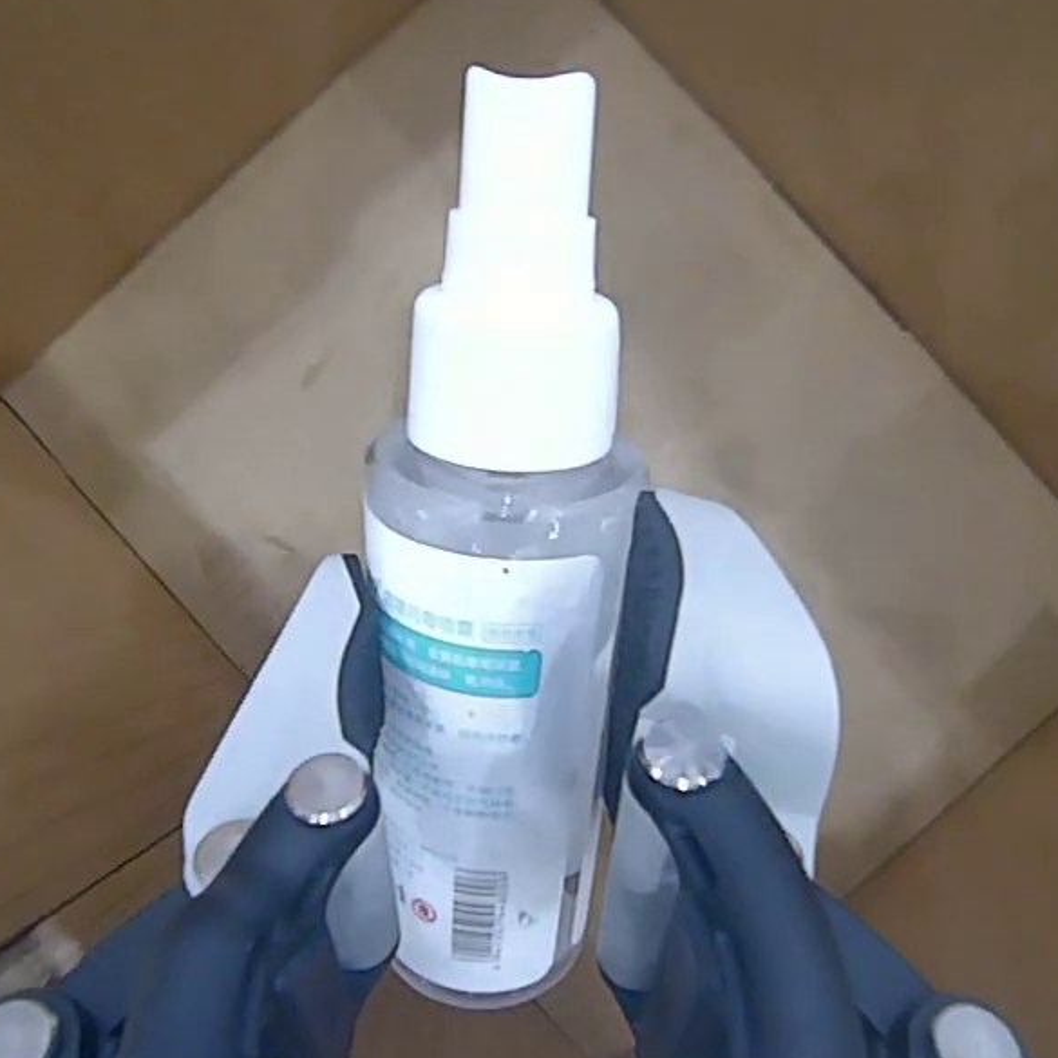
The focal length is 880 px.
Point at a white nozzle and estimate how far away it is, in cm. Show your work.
Location: (514, 375)
Edges: (508, 470), (534, 78)
Apparent size = √((534 - 508)² + (470 - 78)²) = 393 px
Real size ≈ 4.5 cm
Distance from the camera = focal length × real size / apparent size = 880 × 4.5 / 393 = 10.1 cm
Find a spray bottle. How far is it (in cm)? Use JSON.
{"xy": [507, 487], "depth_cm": 10.7}
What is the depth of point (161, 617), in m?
0.246
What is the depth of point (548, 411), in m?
0.105
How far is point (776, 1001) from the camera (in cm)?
7.0
